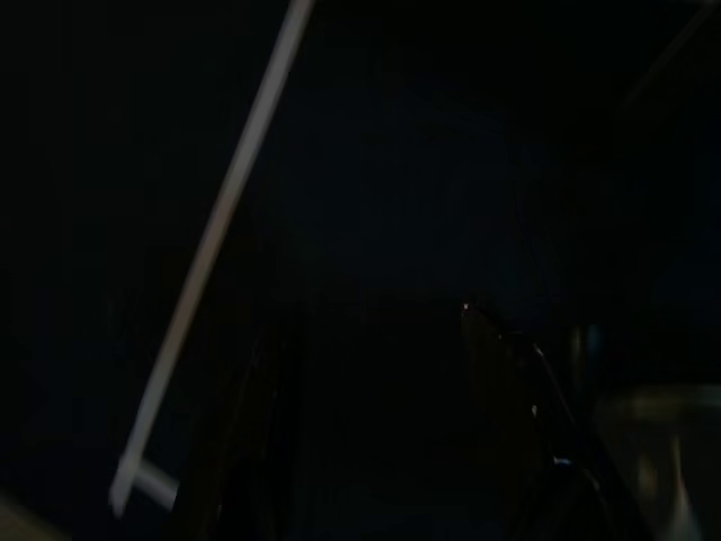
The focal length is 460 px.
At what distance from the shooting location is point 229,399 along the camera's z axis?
0.074 metres

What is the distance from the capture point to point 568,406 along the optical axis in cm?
7.4

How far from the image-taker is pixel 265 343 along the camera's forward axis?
87 mm

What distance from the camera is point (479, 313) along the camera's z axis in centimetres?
10.1

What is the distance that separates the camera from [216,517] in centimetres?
5.9

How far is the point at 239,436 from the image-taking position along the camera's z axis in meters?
0.068
